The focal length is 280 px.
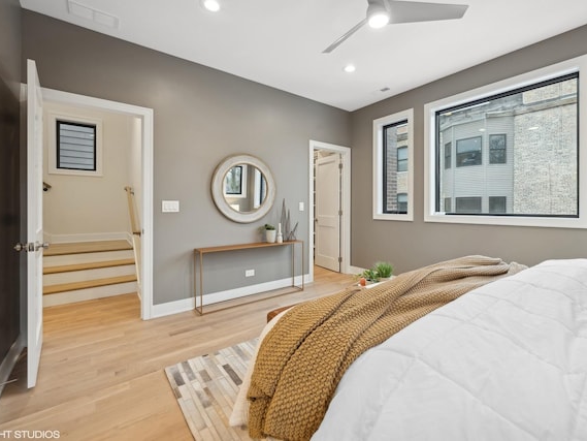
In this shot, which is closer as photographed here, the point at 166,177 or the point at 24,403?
the point at 24,403

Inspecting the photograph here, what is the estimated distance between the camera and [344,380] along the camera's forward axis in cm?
75

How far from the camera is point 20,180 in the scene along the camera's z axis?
2.42m

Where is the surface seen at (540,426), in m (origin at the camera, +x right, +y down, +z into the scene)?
(0.46, 0.38, 0.50)

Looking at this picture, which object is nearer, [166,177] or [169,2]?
[169,2]

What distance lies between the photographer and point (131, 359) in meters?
2.20

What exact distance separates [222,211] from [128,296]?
167 centimetres

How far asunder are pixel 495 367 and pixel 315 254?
16.6 ft

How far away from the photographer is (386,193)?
4407 mm

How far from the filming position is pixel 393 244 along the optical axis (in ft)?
13.5

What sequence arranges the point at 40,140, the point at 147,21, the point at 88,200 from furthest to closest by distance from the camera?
1. the point at 88,200
2. the point at 147,21
3. the point at 40,140

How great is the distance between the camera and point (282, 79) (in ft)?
11.8

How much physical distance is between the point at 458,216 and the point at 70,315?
4.51m

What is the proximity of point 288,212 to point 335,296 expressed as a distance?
9.60 ft

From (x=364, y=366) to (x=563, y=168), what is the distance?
10.8ft

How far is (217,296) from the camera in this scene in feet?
11.3

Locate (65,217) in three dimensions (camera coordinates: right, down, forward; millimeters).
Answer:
(-3727, -51, 4794)

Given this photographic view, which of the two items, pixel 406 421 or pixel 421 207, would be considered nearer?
pixel 406 421

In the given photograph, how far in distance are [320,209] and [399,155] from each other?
1.84 meters

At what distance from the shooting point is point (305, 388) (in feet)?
2.61

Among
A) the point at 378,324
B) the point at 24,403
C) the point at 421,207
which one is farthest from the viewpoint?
the point at 421,207

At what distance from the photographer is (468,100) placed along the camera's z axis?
328 centimetres

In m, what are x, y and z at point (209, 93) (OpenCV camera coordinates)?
(-0.97, -1.50, 3.35)
